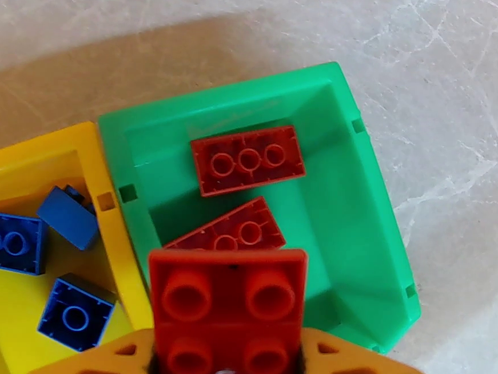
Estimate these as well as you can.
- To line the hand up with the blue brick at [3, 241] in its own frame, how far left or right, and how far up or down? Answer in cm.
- To line the gripper up with the blue brick at [3, 241] in its own frame, it should move 10.9 cm left and 4.7 cm down.
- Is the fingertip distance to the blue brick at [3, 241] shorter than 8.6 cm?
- Nope
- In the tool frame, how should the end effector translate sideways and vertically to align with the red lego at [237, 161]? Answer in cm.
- The sideways and vertical offset from the gripper's axis to the red lego at [237, 161] is 2.3 cm right and 2.2 cm down.
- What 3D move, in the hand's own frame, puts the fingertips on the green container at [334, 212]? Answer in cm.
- Move the gripper 7.7 cm right, 4.5 cm down and 10.7 cm forward.
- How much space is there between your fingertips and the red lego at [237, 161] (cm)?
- About 13.2 cm from the red lego at [237, 161].
